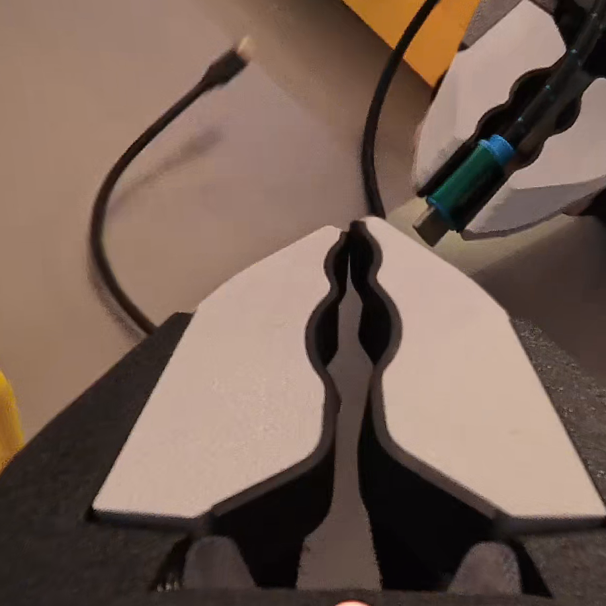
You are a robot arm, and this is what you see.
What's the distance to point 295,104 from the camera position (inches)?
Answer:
about 12.4 in
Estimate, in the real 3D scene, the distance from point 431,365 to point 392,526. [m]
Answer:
about 0.024 m
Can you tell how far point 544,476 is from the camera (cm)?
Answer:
about 6.7 cm
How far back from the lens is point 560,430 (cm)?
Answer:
about 7.3 cm
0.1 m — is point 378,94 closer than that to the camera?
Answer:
no
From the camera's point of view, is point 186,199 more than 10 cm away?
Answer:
yes
